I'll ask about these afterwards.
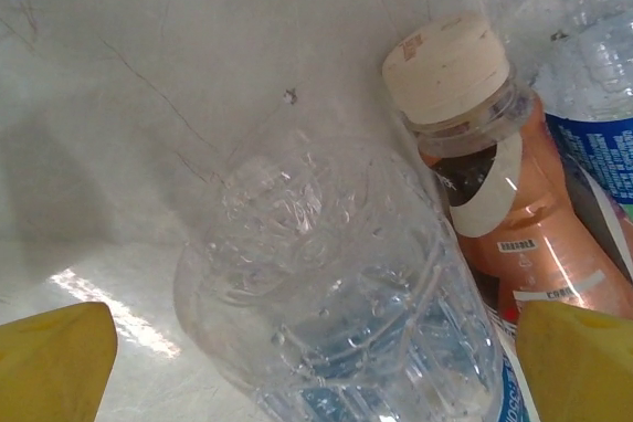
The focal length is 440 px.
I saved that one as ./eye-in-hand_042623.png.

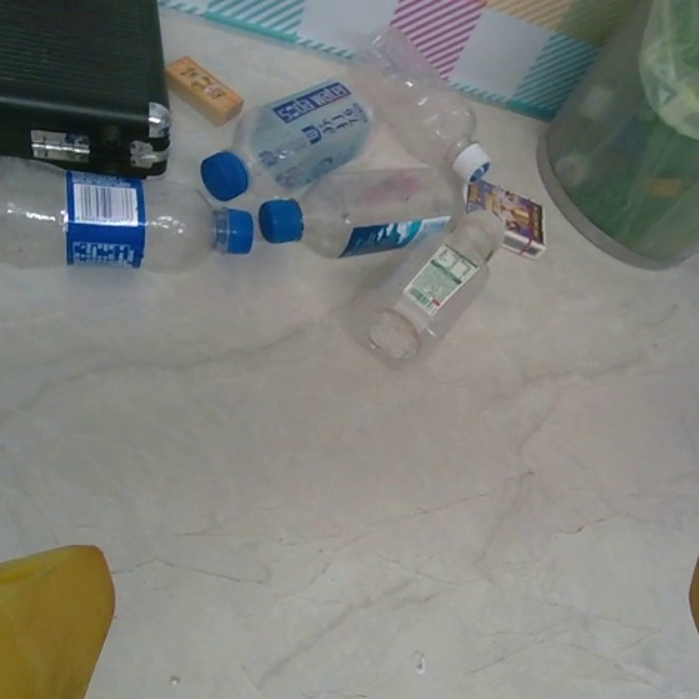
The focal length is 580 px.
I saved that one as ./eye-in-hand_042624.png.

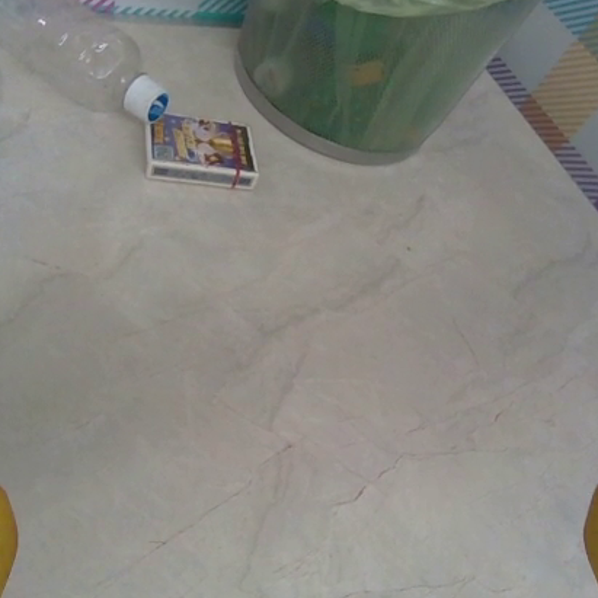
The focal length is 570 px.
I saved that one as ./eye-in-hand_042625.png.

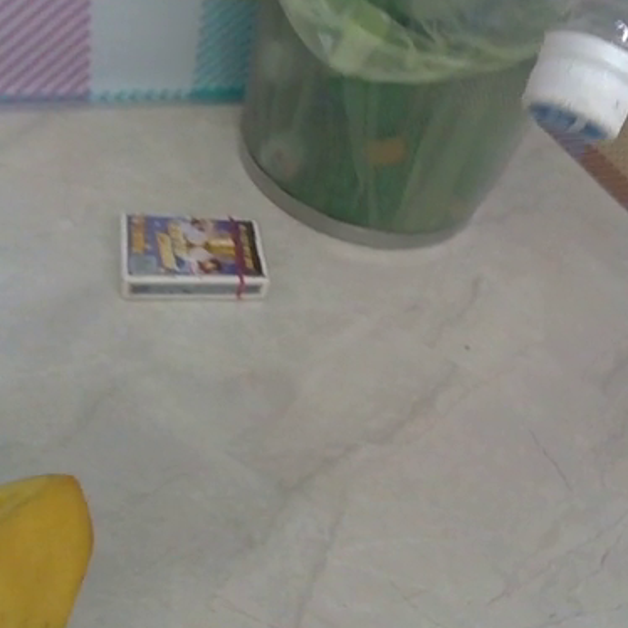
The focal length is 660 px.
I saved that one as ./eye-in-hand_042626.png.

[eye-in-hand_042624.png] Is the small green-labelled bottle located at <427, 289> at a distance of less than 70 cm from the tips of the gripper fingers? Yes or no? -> yes
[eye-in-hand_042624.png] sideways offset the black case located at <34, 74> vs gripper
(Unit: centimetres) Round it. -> left by 22
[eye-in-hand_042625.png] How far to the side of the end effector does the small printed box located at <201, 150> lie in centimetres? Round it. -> left by 7
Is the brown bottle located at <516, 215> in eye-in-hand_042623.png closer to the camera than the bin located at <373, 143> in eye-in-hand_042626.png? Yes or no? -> yes
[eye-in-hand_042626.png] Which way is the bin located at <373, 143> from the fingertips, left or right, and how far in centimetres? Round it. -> left by 3
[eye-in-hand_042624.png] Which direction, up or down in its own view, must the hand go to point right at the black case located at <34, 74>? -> up
